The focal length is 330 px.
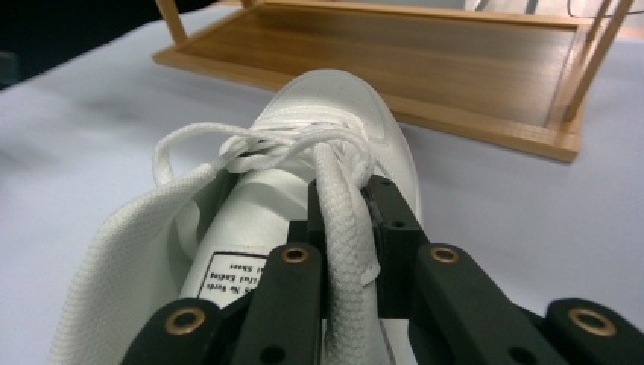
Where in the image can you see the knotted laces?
[281,143]

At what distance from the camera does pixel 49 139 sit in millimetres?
332

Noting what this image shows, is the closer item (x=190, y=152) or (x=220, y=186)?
(x=220, y=186)

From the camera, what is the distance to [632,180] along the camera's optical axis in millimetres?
205

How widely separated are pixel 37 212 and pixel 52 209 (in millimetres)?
12

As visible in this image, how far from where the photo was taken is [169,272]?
0.108m

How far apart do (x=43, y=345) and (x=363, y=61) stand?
340 mm

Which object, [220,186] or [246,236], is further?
[220,186]

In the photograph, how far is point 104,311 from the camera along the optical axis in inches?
3.26

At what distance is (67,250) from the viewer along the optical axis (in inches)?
8.84

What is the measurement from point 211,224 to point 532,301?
0.157 meters

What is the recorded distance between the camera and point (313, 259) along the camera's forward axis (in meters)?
0.073

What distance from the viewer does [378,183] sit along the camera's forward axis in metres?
0.112

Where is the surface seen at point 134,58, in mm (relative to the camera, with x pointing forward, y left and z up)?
(452, 258, 170)

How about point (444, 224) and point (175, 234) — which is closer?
point (175, 234)

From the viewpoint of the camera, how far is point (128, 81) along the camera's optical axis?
0.403m

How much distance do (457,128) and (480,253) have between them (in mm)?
106

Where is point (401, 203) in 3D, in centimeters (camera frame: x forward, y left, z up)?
(9.1, -2.2, -0.6)
